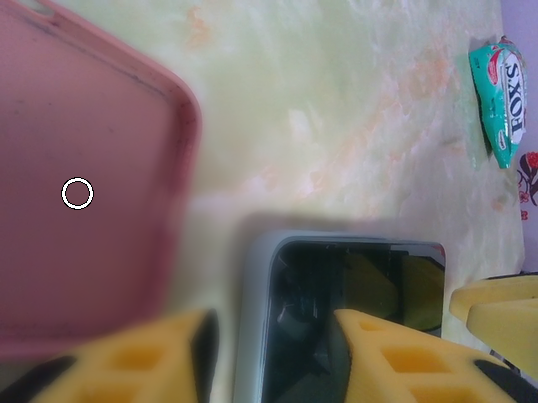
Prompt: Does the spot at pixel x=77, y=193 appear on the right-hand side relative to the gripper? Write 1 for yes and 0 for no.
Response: 0

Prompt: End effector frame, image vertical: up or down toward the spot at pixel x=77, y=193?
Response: up

